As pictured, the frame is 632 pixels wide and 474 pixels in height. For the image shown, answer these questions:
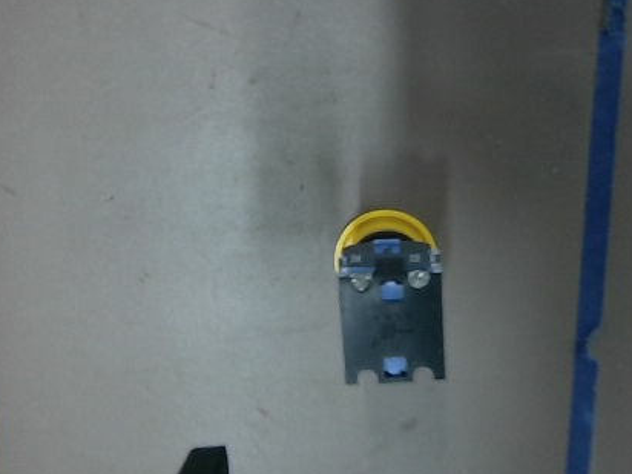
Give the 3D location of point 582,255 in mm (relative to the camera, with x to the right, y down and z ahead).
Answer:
(103, 7, 268)

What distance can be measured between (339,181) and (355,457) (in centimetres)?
11.4

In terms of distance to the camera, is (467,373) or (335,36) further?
(467,373)

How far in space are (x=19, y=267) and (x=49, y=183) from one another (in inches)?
1.40

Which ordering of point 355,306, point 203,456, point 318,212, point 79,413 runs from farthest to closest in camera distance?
point 79,413 → point 318,212 → point 355,306 → point 203,456

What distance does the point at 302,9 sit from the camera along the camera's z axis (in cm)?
25.4

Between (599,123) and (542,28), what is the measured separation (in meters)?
0.042

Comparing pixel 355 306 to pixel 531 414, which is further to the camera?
pixel 531 414

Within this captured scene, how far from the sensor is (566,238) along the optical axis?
267 millimetres

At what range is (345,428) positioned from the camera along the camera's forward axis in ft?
0.958

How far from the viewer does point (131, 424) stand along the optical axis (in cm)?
29.6

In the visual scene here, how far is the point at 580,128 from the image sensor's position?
0.257 metres

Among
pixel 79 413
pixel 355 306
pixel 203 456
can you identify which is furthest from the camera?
pixel 79 413

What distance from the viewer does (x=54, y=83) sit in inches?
10.44

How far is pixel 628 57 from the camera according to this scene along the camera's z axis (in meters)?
0.250

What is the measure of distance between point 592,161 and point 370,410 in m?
0.131

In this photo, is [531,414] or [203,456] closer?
[203,456]

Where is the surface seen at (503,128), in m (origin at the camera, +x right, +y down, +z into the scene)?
(0.070, -0.041, 0.259)

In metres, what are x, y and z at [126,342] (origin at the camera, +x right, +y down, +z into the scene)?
(-0.073, 0.041, 0.288)

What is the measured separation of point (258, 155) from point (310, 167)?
2.0cm

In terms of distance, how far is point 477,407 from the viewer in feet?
0.939

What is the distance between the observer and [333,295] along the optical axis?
27.9cm
